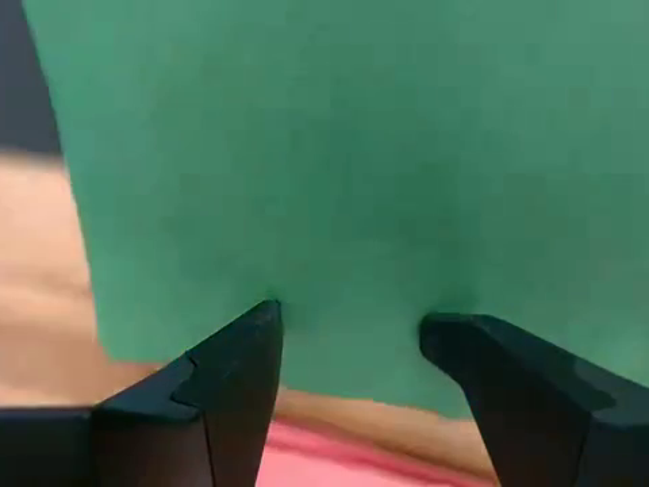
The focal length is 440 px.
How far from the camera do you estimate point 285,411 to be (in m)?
0.13

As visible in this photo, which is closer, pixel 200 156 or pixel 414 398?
pixel 200 156

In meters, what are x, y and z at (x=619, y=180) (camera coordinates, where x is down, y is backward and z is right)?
(-0.013, -0.087, 0.060)

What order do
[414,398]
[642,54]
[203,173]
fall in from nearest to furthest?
1. [642,54]
2. [203,173]
3. [414,398]

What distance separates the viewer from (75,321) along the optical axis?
0.395ft

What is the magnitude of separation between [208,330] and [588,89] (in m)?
0.10

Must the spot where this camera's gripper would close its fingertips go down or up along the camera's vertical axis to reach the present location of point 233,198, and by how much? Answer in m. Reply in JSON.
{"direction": "up", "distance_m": 0.029}

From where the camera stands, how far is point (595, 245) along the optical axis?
0.308 ft

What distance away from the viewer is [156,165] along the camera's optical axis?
0.10m

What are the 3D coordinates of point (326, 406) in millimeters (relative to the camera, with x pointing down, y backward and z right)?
(46, -123, 1)

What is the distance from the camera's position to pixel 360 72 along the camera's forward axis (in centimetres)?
8.4

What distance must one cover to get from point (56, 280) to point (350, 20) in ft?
0.32

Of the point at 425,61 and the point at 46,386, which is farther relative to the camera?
the point at 46,386

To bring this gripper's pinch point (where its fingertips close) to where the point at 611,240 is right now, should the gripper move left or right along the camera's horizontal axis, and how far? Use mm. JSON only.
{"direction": "right", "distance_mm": 50}

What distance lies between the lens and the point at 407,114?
0.282 feet

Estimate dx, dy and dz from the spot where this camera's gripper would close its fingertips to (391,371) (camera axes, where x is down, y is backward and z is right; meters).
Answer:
(0.015, -0.007, 0.006)

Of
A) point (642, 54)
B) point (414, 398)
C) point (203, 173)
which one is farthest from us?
point (414, 398)

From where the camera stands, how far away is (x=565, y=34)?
0.08 m

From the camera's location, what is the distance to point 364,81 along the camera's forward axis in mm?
84

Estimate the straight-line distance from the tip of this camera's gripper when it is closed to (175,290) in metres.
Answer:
0.05

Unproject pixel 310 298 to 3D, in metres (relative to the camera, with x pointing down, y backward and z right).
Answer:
(0.014, -0.108, -0.003)

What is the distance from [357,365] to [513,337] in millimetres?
46

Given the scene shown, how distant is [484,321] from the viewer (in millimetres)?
92

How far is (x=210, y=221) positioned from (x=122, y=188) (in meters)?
0.02

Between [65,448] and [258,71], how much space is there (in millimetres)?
72

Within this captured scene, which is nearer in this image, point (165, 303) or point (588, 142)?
point (588, 142)
